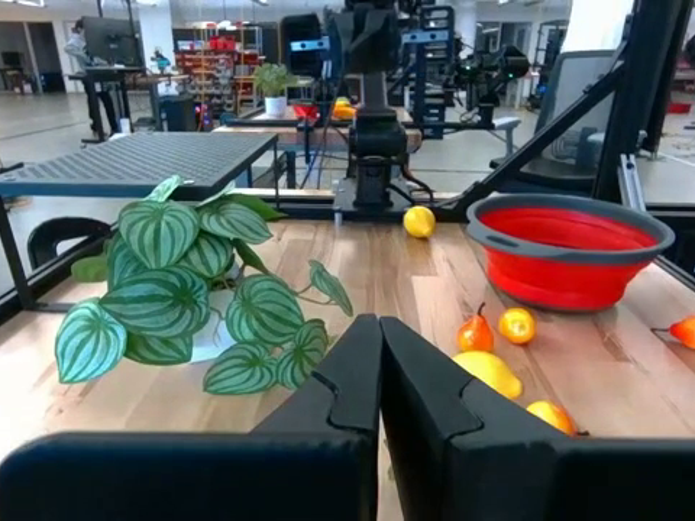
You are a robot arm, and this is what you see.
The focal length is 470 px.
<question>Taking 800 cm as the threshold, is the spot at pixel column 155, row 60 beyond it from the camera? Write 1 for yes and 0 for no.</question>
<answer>0</answer>
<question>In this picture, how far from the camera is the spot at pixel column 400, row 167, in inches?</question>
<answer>The spot at pixel column 400, row 167 sits about 31.0 in away.</answer>
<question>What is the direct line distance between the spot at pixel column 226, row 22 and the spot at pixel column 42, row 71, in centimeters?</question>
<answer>My estimate is 183.3 cm.</answer>
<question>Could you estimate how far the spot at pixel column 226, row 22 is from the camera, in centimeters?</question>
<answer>About 380.5 cm from the camera.</answer>
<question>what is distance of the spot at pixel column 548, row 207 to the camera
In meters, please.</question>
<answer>It's 0.609 m away.</answer>
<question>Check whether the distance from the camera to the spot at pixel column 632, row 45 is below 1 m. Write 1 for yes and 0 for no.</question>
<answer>1</answer>
